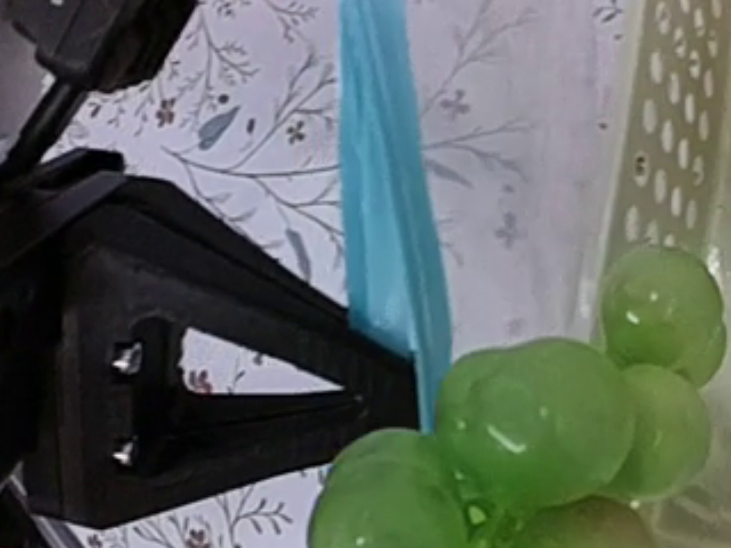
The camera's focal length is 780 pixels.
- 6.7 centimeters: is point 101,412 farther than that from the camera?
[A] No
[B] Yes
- B
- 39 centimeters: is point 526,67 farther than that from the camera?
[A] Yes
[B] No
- B
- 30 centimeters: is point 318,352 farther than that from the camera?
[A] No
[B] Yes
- A
